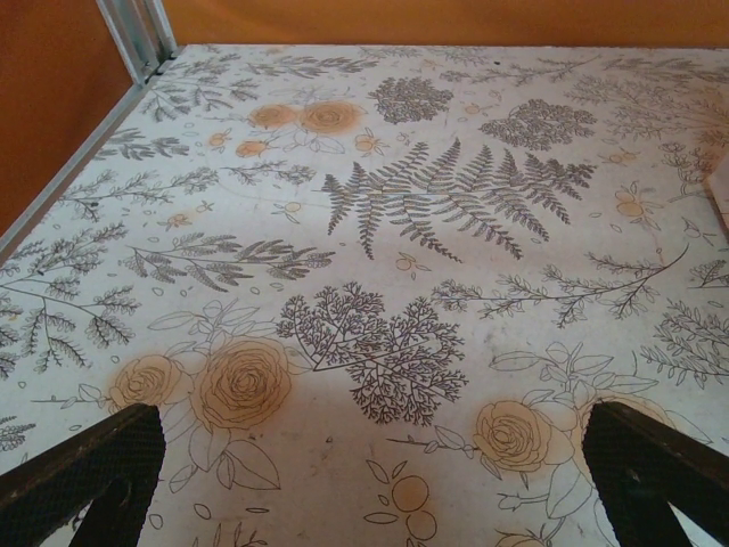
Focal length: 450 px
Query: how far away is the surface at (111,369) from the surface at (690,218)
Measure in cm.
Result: Close to 28.6 centimeters.
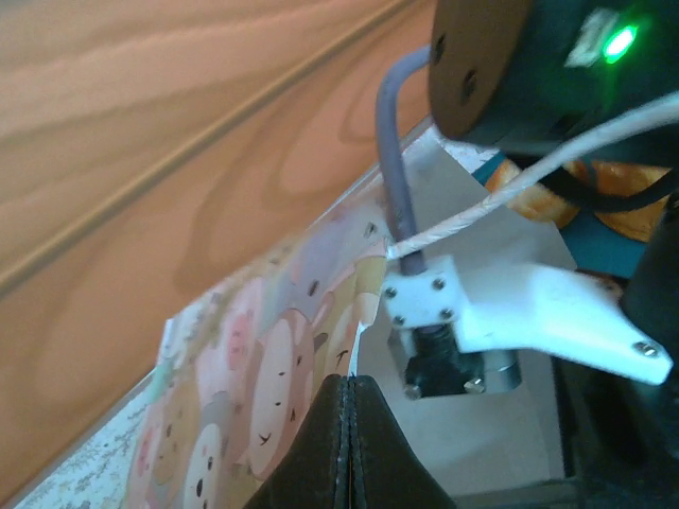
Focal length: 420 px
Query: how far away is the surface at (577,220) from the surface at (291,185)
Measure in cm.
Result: Close to 37.9 centimeters.
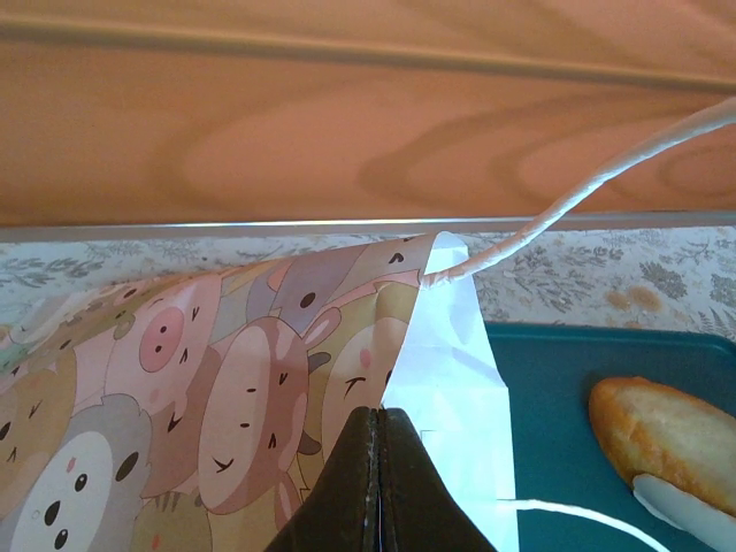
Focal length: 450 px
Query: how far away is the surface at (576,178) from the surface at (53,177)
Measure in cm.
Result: Close to 61.2 centimeters.
